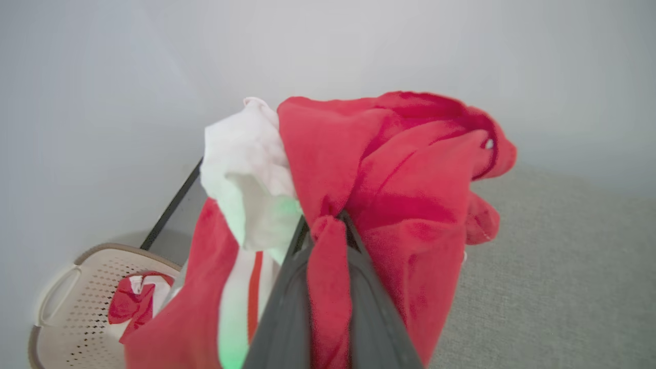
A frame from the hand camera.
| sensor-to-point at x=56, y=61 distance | 14.5 in. |
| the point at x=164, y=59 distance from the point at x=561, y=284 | 29.7 in. |
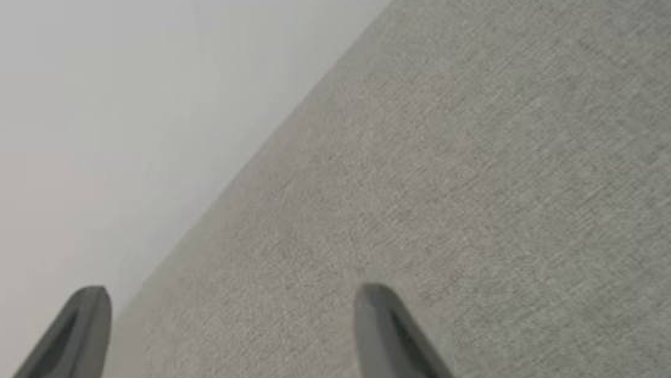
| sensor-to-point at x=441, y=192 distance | 10.1 in. |
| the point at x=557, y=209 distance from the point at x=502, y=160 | 1.4 in. |
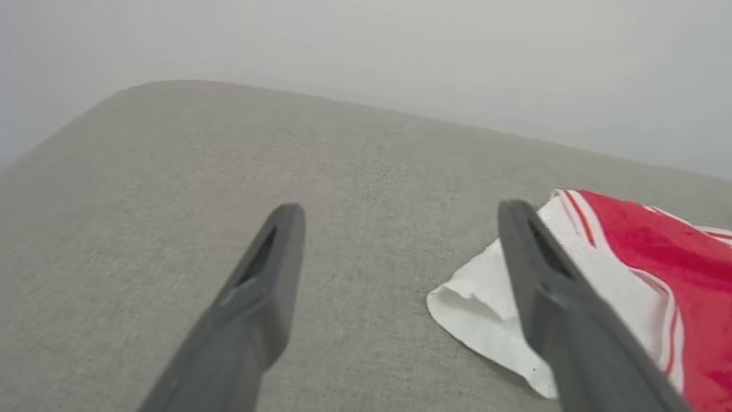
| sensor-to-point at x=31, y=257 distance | 11.4 in. |
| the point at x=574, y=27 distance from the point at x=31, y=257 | 22.7 in. |
